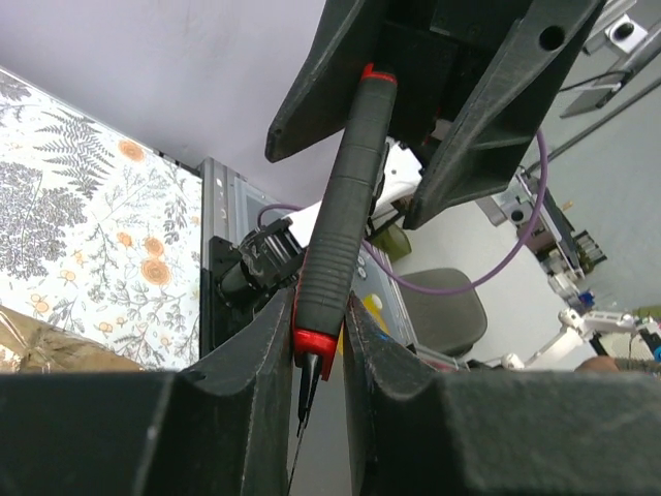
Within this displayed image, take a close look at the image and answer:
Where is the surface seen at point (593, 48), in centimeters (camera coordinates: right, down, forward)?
(45.4, -34.1, 67.1)

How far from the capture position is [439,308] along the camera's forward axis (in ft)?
5.110

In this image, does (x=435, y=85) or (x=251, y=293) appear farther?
(x=251, y=293)

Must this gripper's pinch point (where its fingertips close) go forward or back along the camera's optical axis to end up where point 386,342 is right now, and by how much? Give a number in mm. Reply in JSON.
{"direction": "back", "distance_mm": 54}

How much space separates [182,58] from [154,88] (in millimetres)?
67

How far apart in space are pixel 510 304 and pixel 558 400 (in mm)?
2346

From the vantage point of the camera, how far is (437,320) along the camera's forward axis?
1.522 metres

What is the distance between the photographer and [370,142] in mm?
153

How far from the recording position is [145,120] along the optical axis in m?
0.652

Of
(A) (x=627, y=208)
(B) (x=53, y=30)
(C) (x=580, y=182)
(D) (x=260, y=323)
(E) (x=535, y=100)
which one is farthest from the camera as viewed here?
(C) (x=580, y=182)

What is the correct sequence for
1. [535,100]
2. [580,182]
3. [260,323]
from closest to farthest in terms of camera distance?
[260,323] < [535,100] < [580,182]

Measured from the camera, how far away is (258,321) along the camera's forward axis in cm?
10.8

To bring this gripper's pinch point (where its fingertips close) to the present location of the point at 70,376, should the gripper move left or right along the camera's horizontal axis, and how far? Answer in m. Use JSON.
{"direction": "left", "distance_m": 0.020}

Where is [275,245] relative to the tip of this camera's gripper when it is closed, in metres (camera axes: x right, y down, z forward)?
(-0.057, -0.026, 0.351)

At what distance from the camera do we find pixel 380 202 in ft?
1.712

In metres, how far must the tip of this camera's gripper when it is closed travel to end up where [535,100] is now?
0.121

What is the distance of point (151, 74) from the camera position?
600mm

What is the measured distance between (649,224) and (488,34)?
2709mm

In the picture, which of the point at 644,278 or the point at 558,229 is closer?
the point at 558,229

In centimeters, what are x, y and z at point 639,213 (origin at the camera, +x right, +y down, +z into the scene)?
(181.2, -21.9, 228.5)

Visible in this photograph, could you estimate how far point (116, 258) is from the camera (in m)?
0.486

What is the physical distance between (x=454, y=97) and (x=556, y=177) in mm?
2962

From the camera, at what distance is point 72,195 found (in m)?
0.490

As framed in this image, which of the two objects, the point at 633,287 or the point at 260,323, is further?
the point at 633,287

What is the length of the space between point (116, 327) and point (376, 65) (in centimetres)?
39.2

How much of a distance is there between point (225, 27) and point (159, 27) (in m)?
0.090

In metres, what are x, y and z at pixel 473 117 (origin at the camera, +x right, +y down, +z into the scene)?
(0.051, -0.046, 0.137)
